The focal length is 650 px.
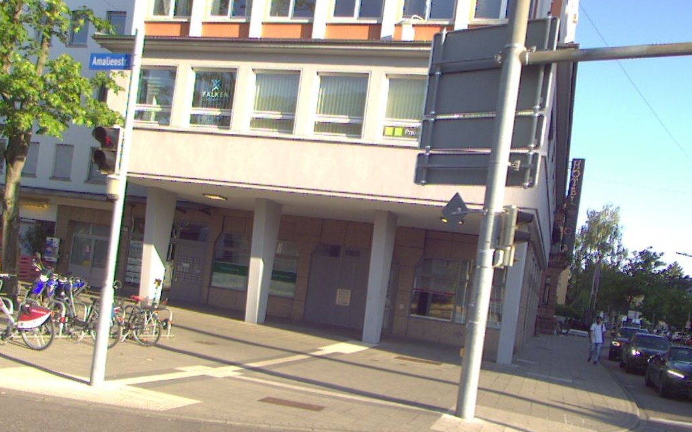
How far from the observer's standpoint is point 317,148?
18.9 m

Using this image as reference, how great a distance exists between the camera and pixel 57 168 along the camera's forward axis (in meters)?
30.3

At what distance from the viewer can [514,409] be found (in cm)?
1102

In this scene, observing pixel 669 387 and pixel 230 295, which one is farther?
pixel 230 295

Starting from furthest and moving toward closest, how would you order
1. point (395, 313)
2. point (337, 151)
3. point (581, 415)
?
point (395, 313) → point (337, 151) → point (581, 415)

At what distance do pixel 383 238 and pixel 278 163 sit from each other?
12.8 feet

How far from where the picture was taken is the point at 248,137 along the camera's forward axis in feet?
64.3

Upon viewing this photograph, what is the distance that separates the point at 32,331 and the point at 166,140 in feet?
35.5

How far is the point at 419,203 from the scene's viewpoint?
17.8m

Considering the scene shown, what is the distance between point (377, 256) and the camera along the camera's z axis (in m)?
20.3

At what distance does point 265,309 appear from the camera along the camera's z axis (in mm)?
22063

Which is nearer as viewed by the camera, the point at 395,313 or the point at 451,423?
the point at 451,423

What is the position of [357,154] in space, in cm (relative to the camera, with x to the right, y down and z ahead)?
(31, -164, 1852)

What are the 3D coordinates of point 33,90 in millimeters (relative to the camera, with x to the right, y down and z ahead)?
(-6352, -2431, 13693)

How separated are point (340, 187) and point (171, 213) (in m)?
8.11

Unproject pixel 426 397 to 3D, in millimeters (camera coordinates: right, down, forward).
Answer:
(1408, 3022, 11107)

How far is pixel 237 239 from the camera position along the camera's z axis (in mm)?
28953

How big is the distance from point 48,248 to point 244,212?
9.59 m

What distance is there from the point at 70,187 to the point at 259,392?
23530mm

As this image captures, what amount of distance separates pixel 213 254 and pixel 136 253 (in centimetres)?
395

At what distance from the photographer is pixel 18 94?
14.2 metres

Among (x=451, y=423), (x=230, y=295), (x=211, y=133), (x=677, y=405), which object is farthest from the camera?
(x=230, y=295)

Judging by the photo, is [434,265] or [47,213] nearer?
[434,265]
